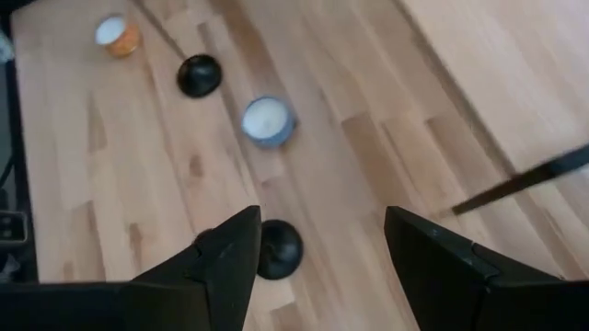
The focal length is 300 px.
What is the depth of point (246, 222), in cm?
8.9
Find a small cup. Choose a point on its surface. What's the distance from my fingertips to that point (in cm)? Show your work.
Where the fingertips would meet: pixel (329, 217), depth ≈ 10.9 cm
Small cup: pixel (117, 36), depth ≈ 44.7 cm
Ahead = object depth - fingertip depth = 44.7 - 10.9 = 33.8 cm
Right of the fingertips ≈ -28.8 cm
Down from the fingertips ≈ -21.6 cm
Total distance = √(ahead² + right² + down²) = √(33.8² + (-28.8)² + (-21.6)²) = 49.4 cm
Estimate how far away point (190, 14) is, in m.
0.480
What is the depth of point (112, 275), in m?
0.385
